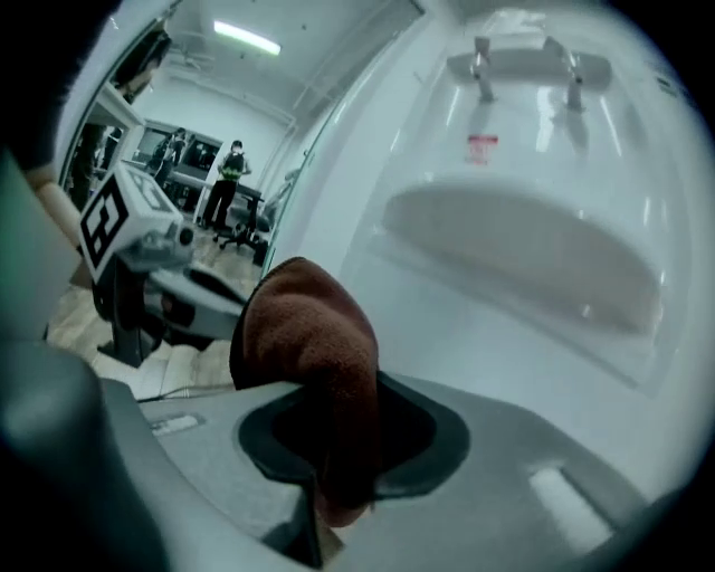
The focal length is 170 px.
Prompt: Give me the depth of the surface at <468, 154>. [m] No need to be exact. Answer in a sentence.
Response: The depth of the surface at <468, 154> is 0.13 metres.

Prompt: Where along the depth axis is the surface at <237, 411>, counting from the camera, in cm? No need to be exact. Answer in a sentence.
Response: The surface at <237, 411> lies at roughly 5 centimetres from the camera.

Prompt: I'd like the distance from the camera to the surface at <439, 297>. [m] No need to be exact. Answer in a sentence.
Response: From the lens, the surface at <439, 297> is about 0.12 metres away.

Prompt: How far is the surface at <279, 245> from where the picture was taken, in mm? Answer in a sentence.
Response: Looking through the camera, the surface at <279, 245> is about 552 millimetres away.

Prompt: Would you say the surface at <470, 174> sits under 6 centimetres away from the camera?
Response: no

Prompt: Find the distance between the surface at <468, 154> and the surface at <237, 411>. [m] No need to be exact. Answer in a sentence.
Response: The surface at <468, 154> and the surface at <237, 411> are 0.26 metres apart.

